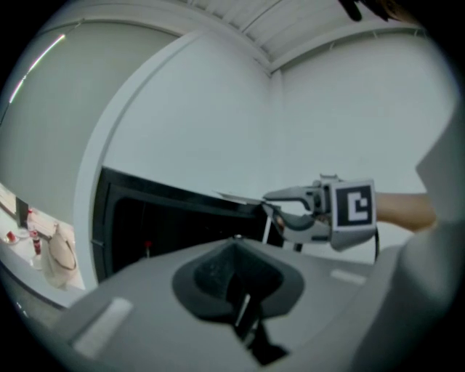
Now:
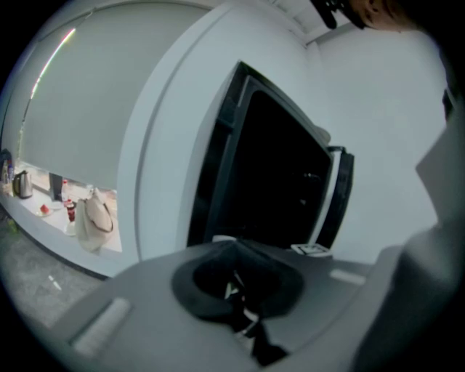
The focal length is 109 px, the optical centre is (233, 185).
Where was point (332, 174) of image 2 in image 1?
[263, 233]
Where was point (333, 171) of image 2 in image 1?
[265, 229]
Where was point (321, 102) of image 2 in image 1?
[277, 134]
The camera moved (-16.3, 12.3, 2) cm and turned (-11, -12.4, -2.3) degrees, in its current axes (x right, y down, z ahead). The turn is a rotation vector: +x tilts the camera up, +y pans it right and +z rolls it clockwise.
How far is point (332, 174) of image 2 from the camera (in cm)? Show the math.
Same point in image 1: (263, 233)
Lens distortion: too large to triangulate
Estimated depth ≈ 27.5 cm
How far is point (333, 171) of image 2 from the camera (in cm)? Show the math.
Same point in image 1: (265, 229)
Lens distortion: too large to triangulate
Estimated depth ≈ 27.4 cm
